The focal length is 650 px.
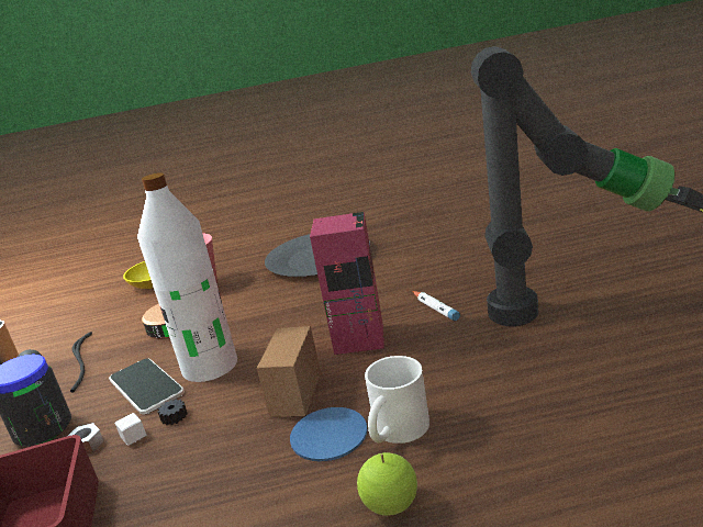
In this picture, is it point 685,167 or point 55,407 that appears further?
point 685,167

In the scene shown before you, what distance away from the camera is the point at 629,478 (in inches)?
26.37

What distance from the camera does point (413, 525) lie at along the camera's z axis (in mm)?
660

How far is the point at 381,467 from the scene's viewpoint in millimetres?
662

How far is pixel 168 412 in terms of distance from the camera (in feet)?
2.907

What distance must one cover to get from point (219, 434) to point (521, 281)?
1.579 ft

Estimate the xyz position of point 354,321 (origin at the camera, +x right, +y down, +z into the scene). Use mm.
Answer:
(4, 85, 955)

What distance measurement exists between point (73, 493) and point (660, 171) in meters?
0.835

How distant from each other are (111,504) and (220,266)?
67.6cm

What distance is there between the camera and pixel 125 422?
0.863 meters

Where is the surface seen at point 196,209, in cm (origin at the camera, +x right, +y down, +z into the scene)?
(-42.9, -15.0, 178.3)

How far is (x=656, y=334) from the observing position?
35.14 inches

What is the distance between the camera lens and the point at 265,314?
44.89 inches

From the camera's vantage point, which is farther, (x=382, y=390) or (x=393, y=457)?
(x=382, y=390)

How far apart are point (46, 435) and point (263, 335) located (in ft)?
1.145

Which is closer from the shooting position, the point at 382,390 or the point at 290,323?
the point at 382,390

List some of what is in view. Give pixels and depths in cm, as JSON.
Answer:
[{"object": "gear", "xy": [173, 412], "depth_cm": 88.4}, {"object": "phone", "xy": [146, 385], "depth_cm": 97.4}, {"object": "jar", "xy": [32, 401], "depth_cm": 86.8}]

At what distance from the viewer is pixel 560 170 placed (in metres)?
0.885
